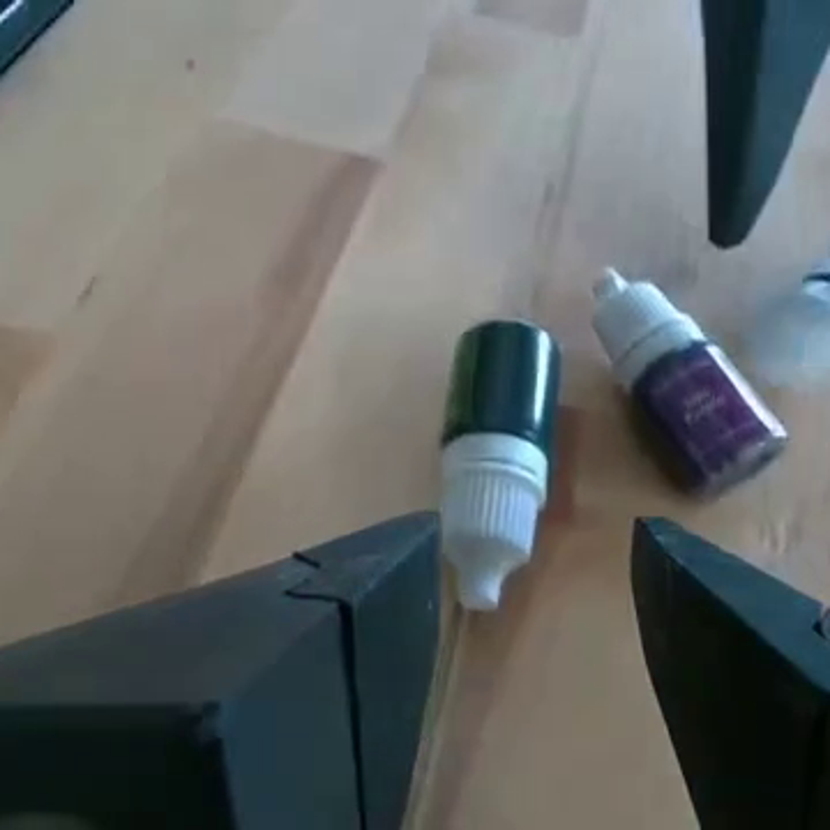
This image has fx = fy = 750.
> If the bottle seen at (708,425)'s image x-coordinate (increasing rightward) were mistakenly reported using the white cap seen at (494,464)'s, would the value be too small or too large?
too small
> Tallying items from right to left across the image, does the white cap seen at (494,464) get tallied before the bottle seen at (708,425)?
no
